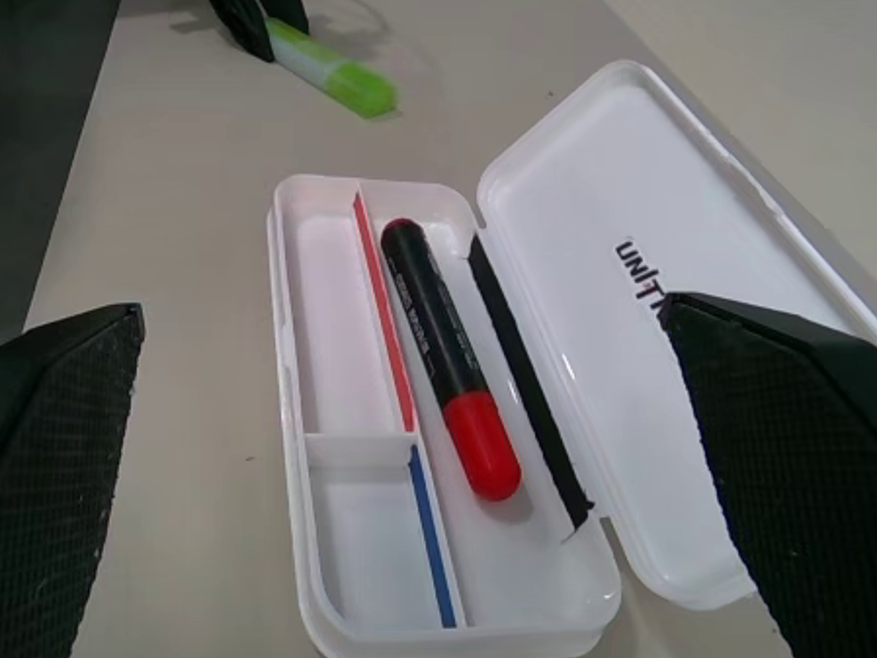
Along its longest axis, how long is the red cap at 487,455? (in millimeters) 34mm
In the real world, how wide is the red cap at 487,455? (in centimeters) 1.6cm
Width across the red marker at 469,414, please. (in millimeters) 16mm
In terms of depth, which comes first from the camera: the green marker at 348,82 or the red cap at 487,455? the red cap
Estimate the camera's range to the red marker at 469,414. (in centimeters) 24.1cm
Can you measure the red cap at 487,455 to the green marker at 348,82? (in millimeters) 249mm
